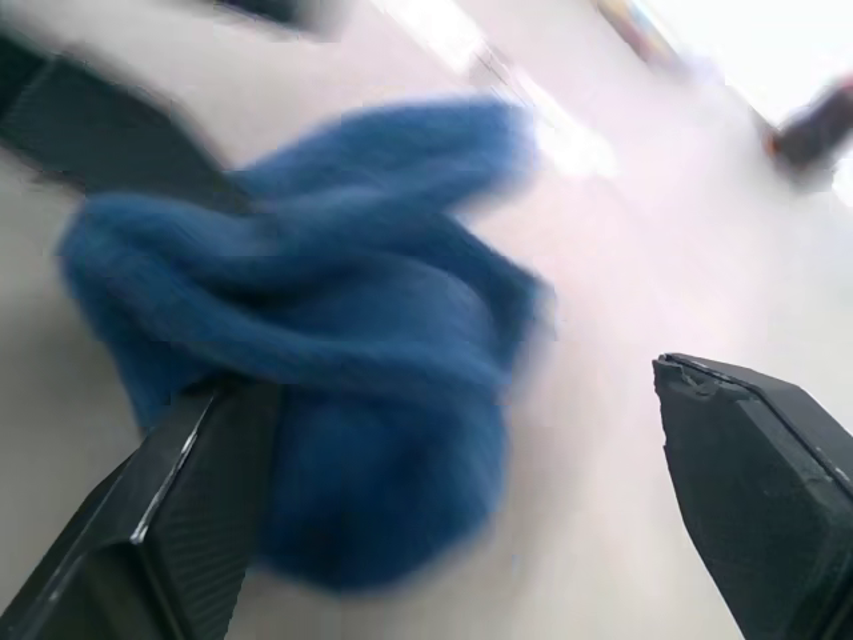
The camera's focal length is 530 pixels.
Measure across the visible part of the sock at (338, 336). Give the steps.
True size ≈ 8.8 cm
Edges: (280, 150), (412, 570)
Size in the image = √((412 - 280)² + (570 - 150)²) = 440 px
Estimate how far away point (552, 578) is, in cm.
12.3
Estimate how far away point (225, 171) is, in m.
0.106
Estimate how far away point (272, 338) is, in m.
0.078
